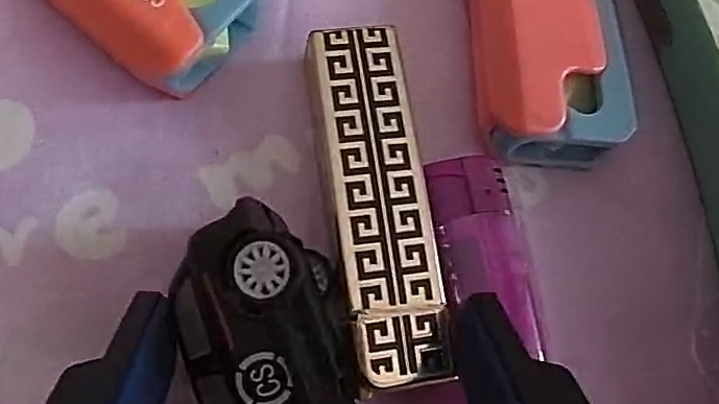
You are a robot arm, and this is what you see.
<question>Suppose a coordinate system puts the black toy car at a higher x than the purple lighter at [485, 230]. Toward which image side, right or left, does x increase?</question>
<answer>left</answer>
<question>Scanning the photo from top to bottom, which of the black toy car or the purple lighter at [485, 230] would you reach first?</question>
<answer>the purple lighter</answer>
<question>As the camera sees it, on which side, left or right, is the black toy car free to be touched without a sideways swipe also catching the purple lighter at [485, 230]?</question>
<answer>left</answer>
